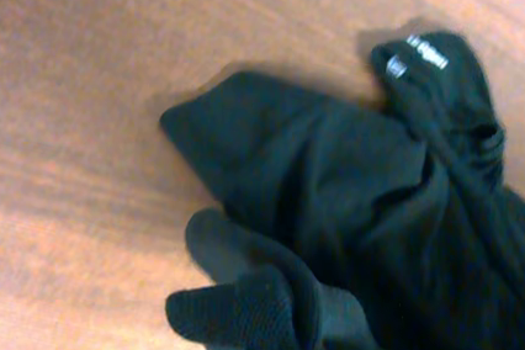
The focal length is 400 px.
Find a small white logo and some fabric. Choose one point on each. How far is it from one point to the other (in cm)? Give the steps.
Small white logo: at (428, 52), depth ≈ 33.1 cm
Fabric: at (364, 186), depth ≈ 29.6 cm
Difference in the image plane ≈ 12.8 cm
Depth difference = 33.1 - 29.6 = 3.5 cm
Straight-line distance = √(difference in the image plane² + depth difference²) = √(12.8² + 3.5²) = 13.3 cm
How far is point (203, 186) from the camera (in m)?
0.278
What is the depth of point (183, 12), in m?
0.281
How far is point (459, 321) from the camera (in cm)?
33.5
